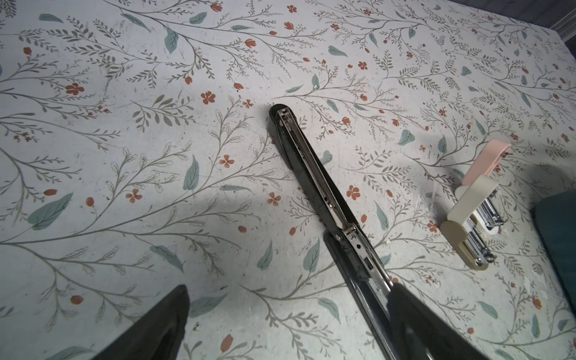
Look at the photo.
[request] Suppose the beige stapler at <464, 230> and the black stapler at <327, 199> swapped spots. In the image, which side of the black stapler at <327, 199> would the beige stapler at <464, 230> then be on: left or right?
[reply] Left
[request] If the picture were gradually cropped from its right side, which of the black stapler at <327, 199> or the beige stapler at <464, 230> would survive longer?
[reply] The black stapler
